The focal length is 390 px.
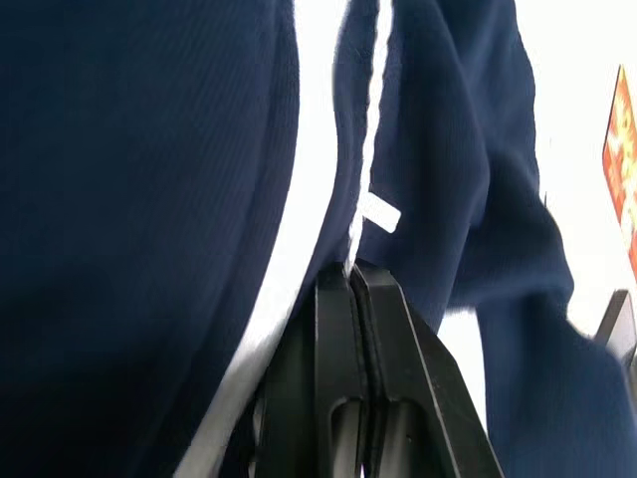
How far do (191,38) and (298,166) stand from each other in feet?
0.09

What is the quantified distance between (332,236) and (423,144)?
42 millimetres

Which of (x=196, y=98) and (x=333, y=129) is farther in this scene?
(x=333, y=129)

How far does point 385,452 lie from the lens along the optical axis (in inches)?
2.39

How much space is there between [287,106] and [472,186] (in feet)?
0.19

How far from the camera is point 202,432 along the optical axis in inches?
2.54

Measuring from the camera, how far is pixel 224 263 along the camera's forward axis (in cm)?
6.5

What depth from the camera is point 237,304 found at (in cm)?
6.7

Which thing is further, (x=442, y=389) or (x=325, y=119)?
(x=325, y=119)

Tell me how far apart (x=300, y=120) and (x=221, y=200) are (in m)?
0.03

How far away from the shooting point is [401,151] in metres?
0.10

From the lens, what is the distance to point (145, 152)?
59 millimetres

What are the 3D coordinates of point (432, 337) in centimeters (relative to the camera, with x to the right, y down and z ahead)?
(2.1, 1.7, 6.8)

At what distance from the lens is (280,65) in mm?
72

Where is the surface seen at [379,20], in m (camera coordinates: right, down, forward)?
(0.016, -0.054, 0.097)

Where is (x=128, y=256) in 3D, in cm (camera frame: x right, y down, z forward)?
(-2.8, 0.3, 5.9)

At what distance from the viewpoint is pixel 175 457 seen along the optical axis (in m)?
0.06

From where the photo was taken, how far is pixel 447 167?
0.10 metres

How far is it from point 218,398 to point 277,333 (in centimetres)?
1.4

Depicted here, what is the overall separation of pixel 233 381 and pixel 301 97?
2.14 inches
